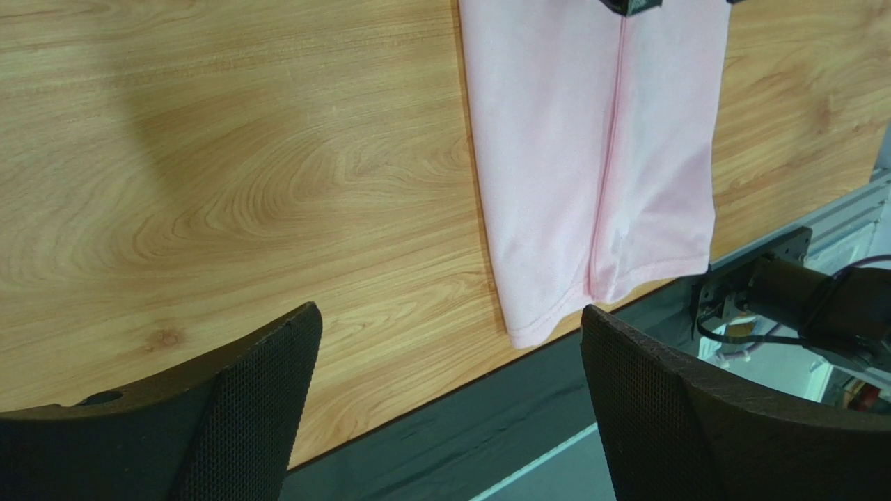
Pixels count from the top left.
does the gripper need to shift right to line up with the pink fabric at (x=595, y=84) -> yes
